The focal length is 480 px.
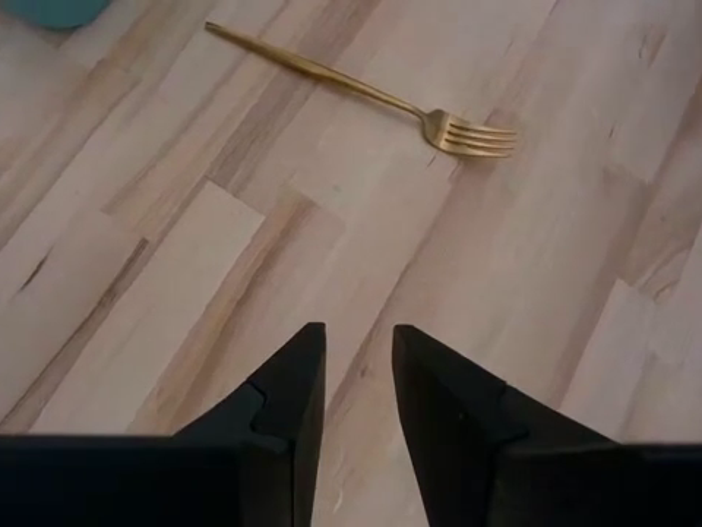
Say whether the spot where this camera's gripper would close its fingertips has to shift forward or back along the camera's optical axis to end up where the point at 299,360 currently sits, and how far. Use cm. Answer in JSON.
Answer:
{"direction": "back", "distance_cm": 2.7}

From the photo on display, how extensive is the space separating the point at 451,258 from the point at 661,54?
0.844ft

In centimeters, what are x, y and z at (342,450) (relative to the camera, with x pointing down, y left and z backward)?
(11.2, 0.5, -28.3)

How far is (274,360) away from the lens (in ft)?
0.27

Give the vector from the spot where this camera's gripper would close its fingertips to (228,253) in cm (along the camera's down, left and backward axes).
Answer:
(-2.6, 7.8, -17.5)

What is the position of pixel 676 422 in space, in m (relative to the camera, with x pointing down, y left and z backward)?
(0.112, -0.230, -0.345)

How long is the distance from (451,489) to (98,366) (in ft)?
0.79

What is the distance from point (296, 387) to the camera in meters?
0.07

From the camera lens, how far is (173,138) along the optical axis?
28.7cm

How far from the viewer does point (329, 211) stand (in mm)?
305

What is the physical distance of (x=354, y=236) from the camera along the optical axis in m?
0.31

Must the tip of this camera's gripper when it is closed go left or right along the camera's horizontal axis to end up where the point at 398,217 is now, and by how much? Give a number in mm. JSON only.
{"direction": "right", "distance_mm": 27}

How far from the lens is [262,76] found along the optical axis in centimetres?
30.8

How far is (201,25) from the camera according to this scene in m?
0.30

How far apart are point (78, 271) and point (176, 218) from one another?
0.06 metres

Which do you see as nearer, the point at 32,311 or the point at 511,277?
the point at 32,311

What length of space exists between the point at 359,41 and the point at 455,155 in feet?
0.34

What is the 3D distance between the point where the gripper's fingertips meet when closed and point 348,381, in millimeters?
189

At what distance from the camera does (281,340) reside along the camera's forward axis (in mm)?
285

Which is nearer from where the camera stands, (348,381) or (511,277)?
(348,381)

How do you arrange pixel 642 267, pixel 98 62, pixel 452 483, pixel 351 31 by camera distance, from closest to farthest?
pixel 452 483 < pixel 98 62 < pixel 351 31 < pixel 642 267

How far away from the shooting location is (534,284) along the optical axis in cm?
33.4

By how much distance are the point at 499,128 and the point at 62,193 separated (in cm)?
29.0

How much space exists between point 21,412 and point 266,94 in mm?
235

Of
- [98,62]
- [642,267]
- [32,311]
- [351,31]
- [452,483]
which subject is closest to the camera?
[452,483]

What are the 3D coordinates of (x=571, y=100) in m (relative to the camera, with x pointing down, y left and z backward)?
(-0.123, -0.165, -0.366)

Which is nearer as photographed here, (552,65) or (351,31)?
(351,31)
